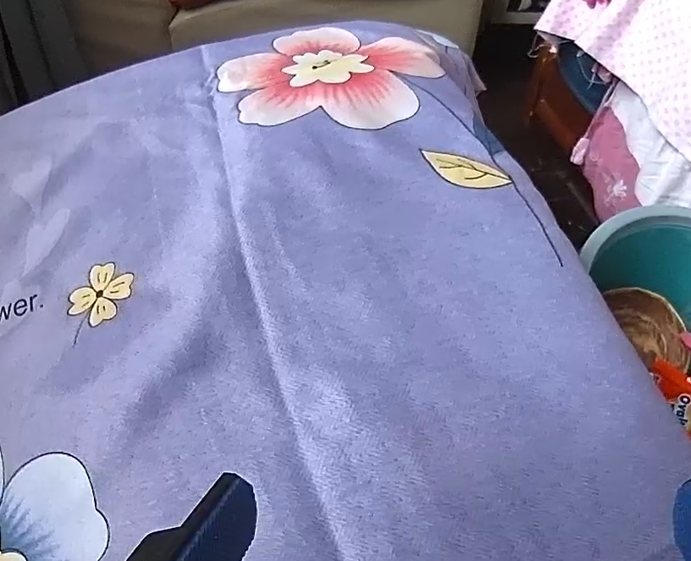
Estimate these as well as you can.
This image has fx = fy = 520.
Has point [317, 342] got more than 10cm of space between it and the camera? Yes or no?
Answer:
Yes.
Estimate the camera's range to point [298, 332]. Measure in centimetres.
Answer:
23.0
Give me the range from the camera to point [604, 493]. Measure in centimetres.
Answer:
17.5
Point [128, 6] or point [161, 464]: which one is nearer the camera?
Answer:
point [161, 464]
